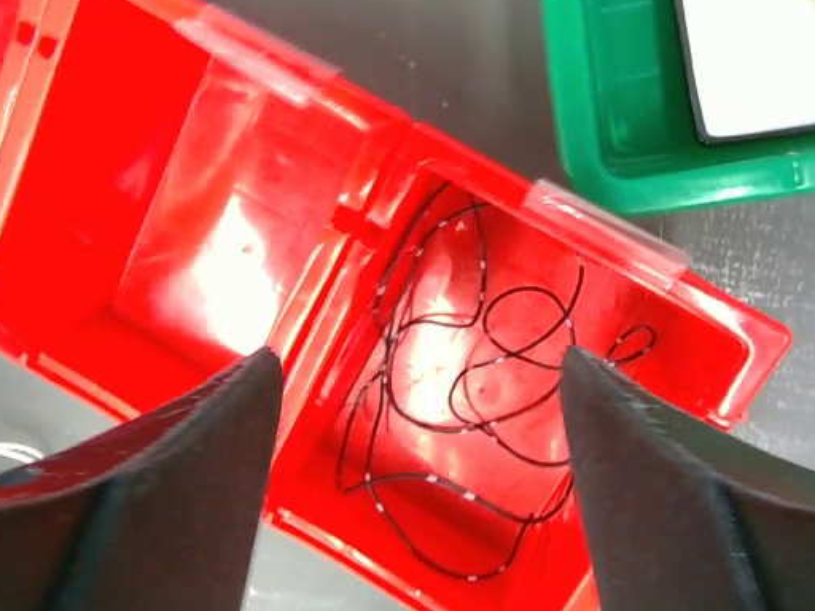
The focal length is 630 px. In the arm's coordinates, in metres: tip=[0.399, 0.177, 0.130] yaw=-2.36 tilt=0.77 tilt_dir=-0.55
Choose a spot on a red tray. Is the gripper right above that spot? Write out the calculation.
Red tray: at (198, 198)
Spot straight below the gripper: (483, 290)
Gap right in the picture ~ -0.127 m
Gap up in the picture ~ 0.036 m
Picture right, in the arm's axes = (cos(yaw), sin(yaw)) = (cos(-2.36), sin(-2.36)) = (-0.710, -0.704)
Picture up, in the arm's axes = (-sin(yaw), cos(yaw)) = (0.704, -0.710)
Move = gap right * picture right + gap up * picture up = -0.127 * (-0.710, -0.704) + 0.036 * (0.704, -0.710) = (0.116, 0.064) m
New position = tip + move = (0.399, 0.177) + (0.116, 0.064) = (0.515, 0.241) m
Length of the move = sqrt(0.116**2 + 0.064**2) = 0.132 m
Lined up (within 0.02 m)? 0.132 >= 0.02, so no
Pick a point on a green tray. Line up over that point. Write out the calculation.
Green tray: at (632, 153)
Spot straight below the gripper: (483, 290)
Gap right in the picture ~ 0.056 m
Gap up in the picture ~ 0.055 m
Picture right, in the arm's axes = (cos(yaw), sin(yaw)) = (cos(-2.36), sin(-2.36)) = (-0.710, -0.704)
Picture up, in the arm's axes = (-sin(yaw), cos(yaw)) = (0.704, -0.710)
Move = gap right * picture right + gap up * picture up = 0.056 * (-0.710, -0.704) + 0.055 * (0.704, -0.710) = (-0.001, -0.078) m
New position = tip + move = (0.399, 0.177) + (-0.001, -0.078) = (0.398, 0.099) m
Length of the move = sqrt((-0.001)**2 + (-0.078)**2) = 0.078 m
Lined up to begin with (within 0.02 m)? 0.078 >= 0.02, so no
